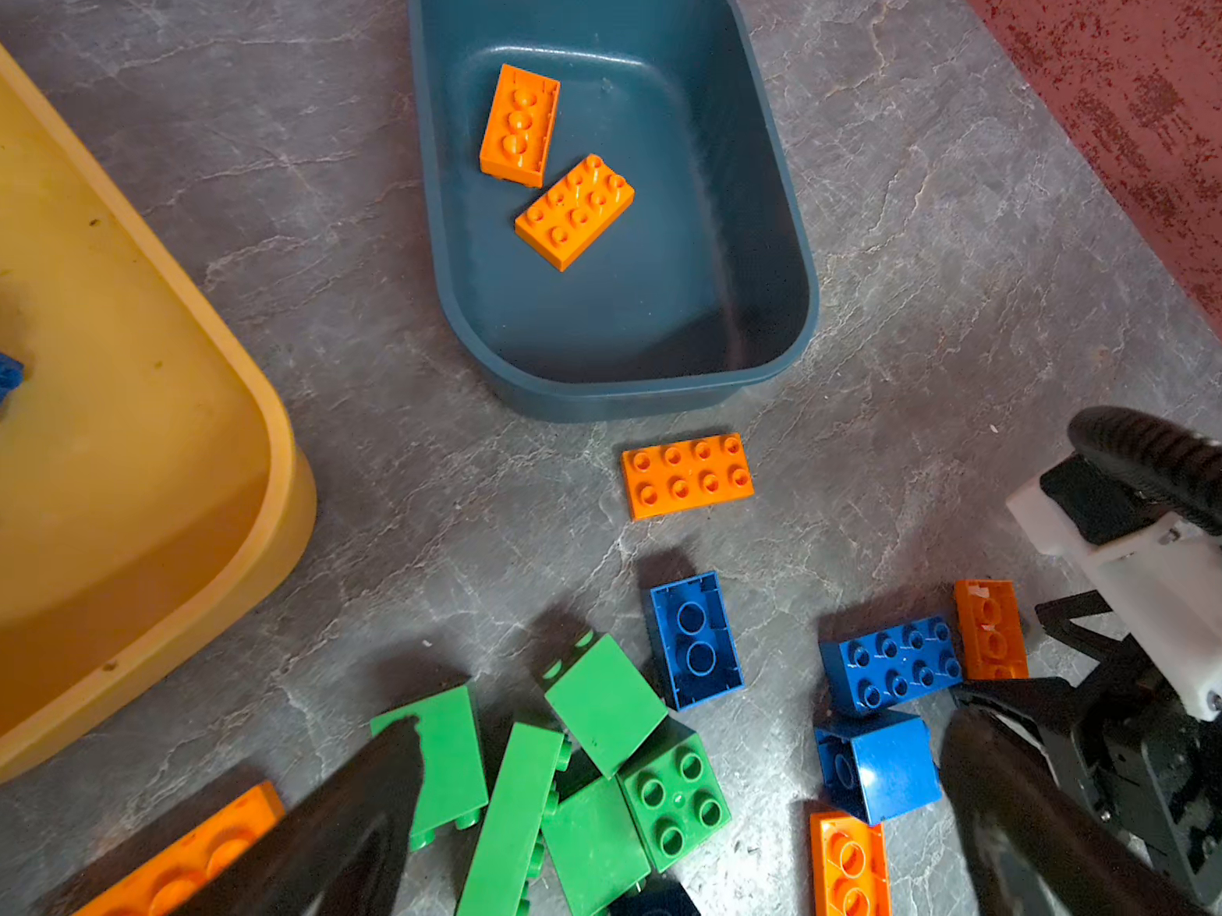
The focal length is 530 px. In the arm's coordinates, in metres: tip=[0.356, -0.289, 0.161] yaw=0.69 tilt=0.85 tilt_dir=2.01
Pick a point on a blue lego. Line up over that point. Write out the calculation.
Blue lego: at (696, 654)
Going straight down, the gripper lands at: (594, 696)
Error right in the image ≈ 0.046 m
Error up in the image ≈ 0.014 m
Image right, in the arm's axes = (cos(yaw), sin(yaw)) = (cos(0.69), sin(0.69)) = (0.771, 0.637)
Image up, in the arm's axes = (-sin(yaw), cos(yaw)) = (-0.637, 0.771)
Move = error right * image right + error up * image up = 0.046 * (0.771, 0.637) + 0.014 * (-0.637, 0.771) = (0.027, 0.040) m
Goal = tip + move = (0.356, -0.289) + (0.027, 0.040) = (0.383, -0.249) m
Length of the move = sqrt(0.027^2 + 0.040^2) = 0.048 m
Lined up before moving (within 0.02 m)? 0.048 >= 0.02, so no
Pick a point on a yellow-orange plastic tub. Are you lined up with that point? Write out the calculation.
Yellow-orange plastic tub: at (129, 504)
Going straight down, the gripper lands at: (594, 696)
Error right in the image ≈ -0.178 m
Error up in the image ≈ 0.066 m
Image right, in the arm's axes = (cos(yaw), sin(yaw)) = (cos(0.69), sin(0.69)) = (0.771, 0.637)
Image up, in the arm's axes = (-sin(yaw), cos(yaw)) = (-0.637, 0.771)
Move = error right * image right + error up * image up = -0.178 * (0.771, 0.637) + 0.066 * (-0.637, 0.771) = (-0.179, -0.062) m
Goal = tip + move = (0.356, -0.289) + (-0.179, -0.062) = (0.177, -0.351) m
Length of the move = sqrt((-0.179)^2 + (-0.062)^2) = 0.189 m
Lined up (within 0.02 m)? 0.189 >= 0.02, so no
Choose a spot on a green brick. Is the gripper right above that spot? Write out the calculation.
Green brick: at (451, 801)
Going straight down, the gripper lands at: (594, 696)
Error right in the image ≈ -0.048 m
Error up in the image ≈ -0.029 m
Image right, in the arm's axes = (cos(yaw), sin(yaw)) = (cos(0.69), sin(0.69)) = (0.771, 0.637)
Image up, in the arm's axes = (-sin(yaw), cos(yaw)) = (-0.637, 0.771)
Move = error right * image right + error up * image up = -0.048 * (0.771, 0.637) + (-0.029) * (-0.637, 0.771) = (-0.019, -0.053) m
Goal = tip + move = (0.356, -0.289) + (-0.019, -0.053) = (0.337, -0.342) m
Length of the move = sqrt((-0.019)^2 + (-0.053)^2) = 0.056 m
Lined up (within 0.02 m)? 0.056 >= 0.02, so no
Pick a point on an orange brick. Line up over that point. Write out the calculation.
Orange brick: at (191, 862)
Going straight down, the gripper lands at: (594, 696)
Error right in the image ≈ -0.128 m
Error up in the image ≈ -0.045 m
Image right, in the arm's axes = (cos(yaw), sin(yaw)) = (cos(0.69), sin(0.69)) = (0.771, 0.637)
Image up, in the arm's axes = (-sin(yaw), cos(yaw)) = (-0.637, 0.771)
Move = error right * image right + error up * image up = -0.128 * (0.771, 0.637) + (-0.045) * (-0.637, 0.771) = (-0.070, -0.116) m
Goal = tip + move = (0.356, -0.289) + (-0.070, -0.116) = (0.286, -0.405) m
Length of the move = sqrt((-0.070)^2 + (-0.116)^2) = 0.135 m
Lined up before moving (within 0.02 m)? 0.135 >= 0.02, so no
